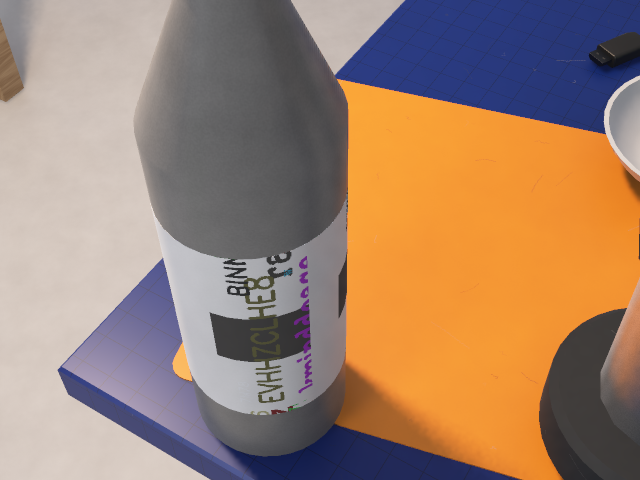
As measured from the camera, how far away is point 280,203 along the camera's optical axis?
0.298 meters

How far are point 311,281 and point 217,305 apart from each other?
3.7cm

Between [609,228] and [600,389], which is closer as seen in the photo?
[600,389]

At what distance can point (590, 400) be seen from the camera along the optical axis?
40.7 cm

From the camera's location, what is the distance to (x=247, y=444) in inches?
16.65

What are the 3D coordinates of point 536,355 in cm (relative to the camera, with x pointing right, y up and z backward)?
(11.4, -6.1, -46.5)

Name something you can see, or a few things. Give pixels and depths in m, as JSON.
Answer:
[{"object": "plug", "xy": [617, 50], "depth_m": 0.617}]

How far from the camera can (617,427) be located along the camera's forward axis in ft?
1.306

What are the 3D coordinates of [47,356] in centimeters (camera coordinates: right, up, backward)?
(-41.0, -17.5, -133.5)

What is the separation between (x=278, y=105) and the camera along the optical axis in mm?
281

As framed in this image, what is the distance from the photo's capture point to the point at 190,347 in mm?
385

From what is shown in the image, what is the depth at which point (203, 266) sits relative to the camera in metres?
0.324

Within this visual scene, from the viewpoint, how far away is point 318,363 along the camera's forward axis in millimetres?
385

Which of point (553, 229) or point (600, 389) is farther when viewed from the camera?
point (553, 229)

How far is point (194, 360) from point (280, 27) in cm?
17.2

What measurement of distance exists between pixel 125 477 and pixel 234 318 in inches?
36.94

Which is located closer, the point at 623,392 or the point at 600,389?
the point at 623,392

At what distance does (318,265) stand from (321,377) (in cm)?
7.9
